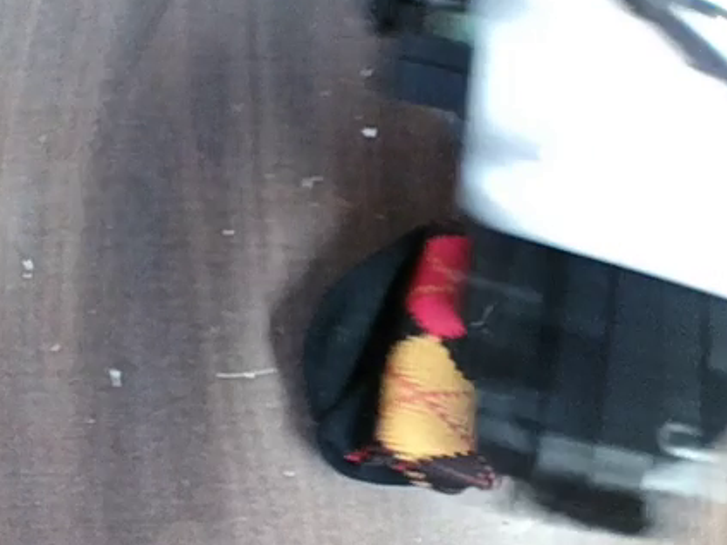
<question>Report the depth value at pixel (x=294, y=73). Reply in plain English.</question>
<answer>The range from the camera to pixel (x=294, y=73) is 7.5in.</answer>
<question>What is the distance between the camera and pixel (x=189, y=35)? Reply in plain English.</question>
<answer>From the viewpoint of this photo, pixel (x=189, y=35) is 7.3in away.</answer>
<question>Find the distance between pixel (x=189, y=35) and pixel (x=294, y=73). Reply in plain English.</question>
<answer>Taking depth into account, pixel (x=189, y=35) and pixel (x=294, y=73) are 1.6in apart.</answer>
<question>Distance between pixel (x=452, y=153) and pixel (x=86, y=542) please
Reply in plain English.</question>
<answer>The distance from pixel (x=452, y=153) to pixel (x=86, y=542) is 7.3in.</answer>
